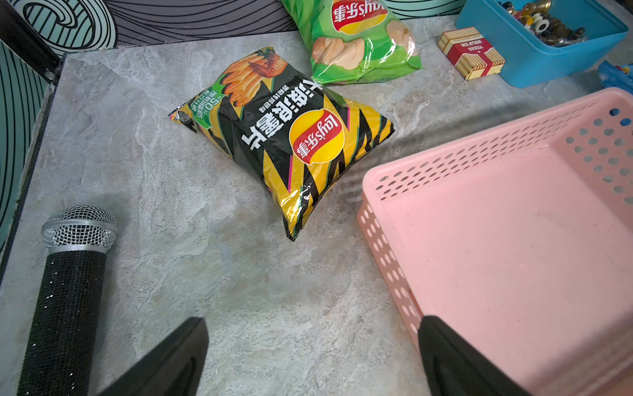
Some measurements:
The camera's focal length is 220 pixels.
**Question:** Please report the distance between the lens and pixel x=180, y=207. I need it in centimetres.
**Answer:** I'd say 25.6 centimetres.

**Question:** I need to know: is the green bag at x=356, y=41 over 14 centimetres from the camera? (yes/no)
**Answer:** yes

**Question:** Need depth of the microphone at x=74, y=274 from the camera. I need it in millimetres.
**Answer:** It's roughly 183 millimetres from the lens.

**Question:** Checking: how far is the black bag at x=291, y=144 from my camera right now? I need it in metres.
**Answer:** It's 0.221 metres away.

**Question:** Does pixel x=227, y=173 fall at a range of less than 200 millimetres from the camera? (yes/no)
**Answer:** no

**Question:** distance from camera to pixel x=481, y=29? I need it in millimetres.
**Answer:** I'd estimate 385 millimetres.

